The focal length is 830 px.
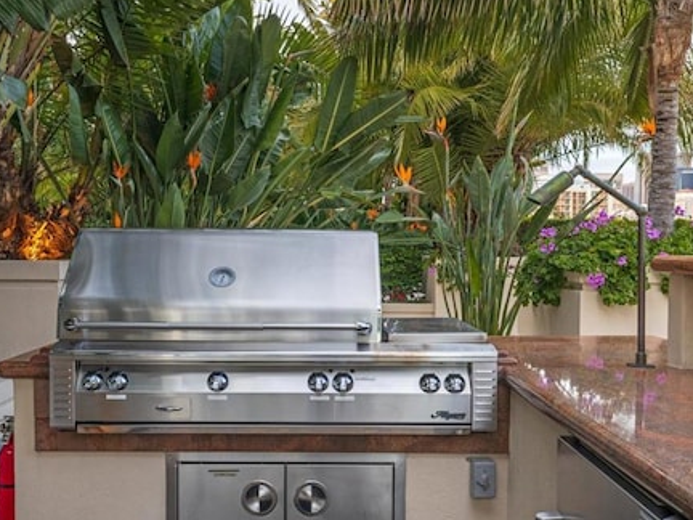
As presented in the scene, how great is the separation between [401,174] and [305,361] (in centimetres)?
244

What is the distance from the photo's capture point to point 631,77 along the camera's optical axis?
6838 mm

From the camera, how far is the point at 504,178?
4392mm

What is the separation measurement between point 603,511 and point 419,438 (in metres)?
1.00

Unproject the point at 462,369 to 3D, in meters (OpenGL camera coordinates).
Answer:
(0.36, -0.34, -2.58)

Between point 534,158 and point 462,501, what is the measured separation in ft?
35.2

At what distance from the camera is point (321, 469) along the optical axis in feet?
8.59

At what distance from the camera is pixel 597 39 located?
19.8 feet

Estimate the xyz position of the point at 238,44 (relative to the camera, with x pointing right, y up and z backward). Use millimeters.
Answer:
(-531, 1055, -4070)

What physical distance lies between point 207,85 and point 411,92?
20.2 ft

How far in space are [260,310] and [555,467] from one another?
41.3 inches

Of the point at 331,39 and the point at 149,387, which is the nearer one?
the point at 149,387

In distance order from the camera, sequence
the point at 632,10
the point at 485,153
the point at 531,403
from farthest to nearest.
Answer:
1. the point at 485,153
2. the point at 632,10
3. the point at 531,403

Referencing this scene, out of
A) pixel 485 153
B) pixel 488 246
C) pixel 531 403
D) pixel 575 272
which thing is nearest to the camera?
pixel 531 403

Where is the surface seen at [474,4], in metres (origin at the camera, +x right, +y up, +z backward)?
(0.76, 1.52, -5.02)

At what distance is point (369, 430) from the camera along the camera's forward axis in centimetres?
257

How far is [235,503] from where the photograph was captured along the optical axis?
2.60 meters

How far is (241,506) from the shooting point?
260 centimetres

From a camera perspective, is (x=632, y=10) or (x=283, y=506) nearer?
(x=283, y=506)

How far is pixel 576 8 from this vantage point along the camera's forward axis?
5.66 metres

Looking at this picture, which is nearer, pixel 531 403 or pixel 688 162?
pixel 531 403

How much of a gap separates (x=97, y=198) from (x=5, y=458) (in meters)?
3.68

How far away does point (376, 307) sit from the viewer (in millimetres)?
2719
